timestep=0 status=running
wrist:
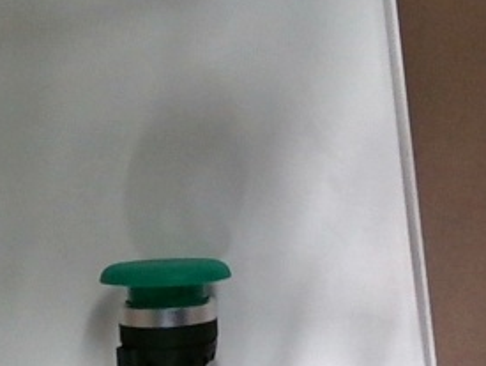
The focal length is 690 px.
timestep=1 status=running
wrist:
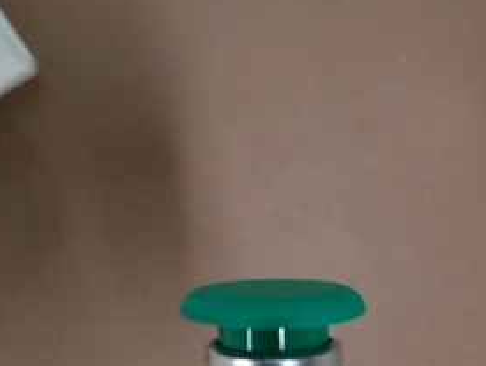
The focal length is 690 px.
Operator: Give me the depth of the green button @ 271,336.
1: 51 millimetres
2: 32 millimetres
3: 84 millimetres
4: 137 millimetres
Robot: 4
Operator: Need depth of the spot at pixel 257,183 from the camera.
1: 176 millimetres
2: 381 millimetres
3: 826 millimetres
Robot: 2
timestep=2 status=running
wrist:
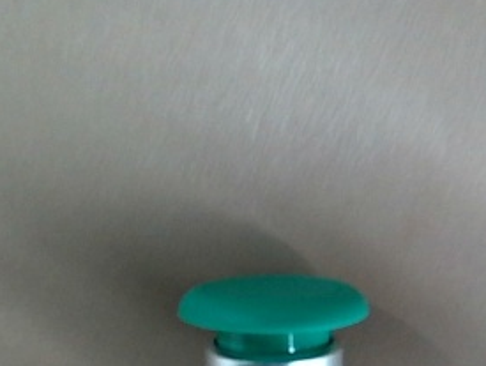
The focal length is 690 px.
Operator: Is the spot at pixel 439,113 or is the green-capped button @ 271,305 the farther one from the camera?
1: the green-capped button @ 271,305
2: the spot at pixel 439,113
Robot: 2
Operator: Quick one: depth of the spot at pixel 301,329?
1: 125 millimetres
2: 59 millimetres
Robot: 1
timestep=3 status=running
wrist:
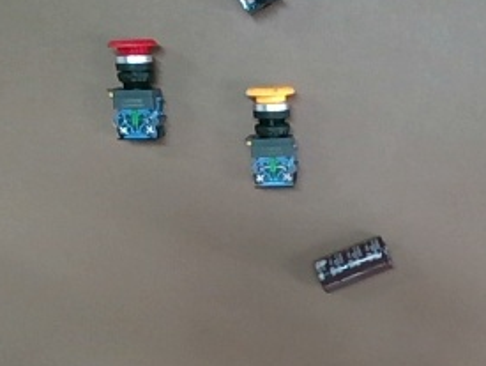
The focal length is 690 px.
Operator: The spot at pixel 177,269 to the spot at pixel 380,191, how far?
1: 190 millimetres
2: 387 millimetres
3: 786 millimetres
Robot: 1
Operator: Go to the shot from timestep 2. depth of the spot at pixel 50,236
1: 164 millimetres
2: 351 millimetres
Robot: 1
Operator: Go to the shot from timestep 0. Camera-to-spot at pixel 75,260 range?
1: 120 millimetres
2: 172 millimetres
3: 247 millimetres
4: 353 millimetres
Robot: 3
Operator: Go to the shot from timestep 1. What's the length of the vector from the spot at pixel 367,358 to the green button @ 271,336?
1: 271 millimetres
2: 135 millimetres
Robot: 1
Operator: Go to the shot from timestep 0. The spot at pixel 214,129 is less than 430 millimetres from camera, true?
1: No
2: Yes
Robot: 2
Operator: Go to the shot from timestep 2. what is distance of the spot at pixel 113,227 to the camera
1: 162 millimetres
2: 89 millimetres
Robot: 1
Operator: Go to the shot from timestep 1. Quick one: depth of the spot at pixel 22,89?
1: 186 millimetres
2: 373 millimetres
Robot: 2
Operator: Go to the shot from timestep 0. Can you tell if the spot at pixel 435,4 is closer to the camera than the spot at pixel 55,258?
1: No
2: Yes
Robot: 1
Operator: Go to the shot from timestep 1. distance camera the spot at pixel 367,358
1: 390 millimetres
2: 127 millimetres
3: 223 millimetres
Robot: 1
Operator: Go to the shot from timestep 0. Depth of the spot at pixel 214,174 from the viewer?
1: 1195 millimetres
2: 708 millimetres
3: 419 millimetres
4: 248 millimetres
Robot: 4
